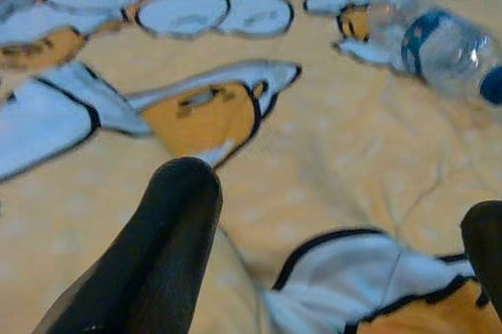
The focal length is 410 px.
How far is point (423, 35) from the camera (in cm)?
36.9
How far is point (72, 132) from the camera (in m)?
0.261
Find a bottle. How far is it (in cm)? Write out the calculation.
Position in the image: (432, 45)
Edge pixels: (427, 81), (459, 17)
Size in the image = √((459 - 427)² + (81 - 17)²) = 72 px
True size ≈ 6.3 cm
Depth = focal length × true size / size in the image = 410 × 6.3 / 72 = 35.9 cm
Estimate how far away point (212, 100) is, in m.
0.349
